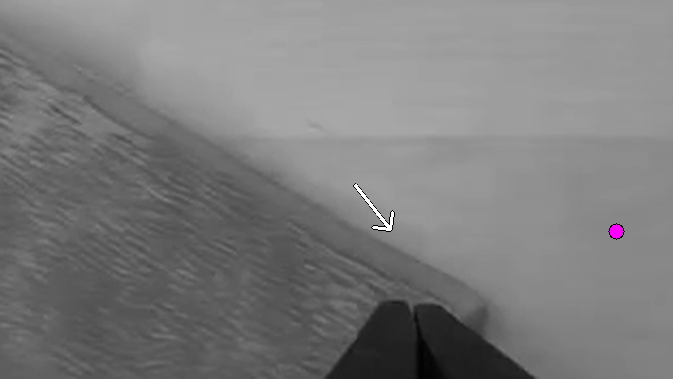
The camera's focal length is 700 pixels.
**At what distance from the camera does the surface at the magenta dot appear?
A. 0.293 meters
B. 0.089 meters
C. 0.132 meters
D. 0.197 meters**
C

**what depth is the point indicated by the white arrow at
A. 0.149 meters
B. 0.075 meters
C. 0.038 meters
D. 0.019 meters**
A

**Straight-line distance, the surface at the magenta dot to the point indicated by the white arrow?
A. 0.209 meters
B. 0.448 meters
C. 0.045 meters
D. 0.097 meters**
C

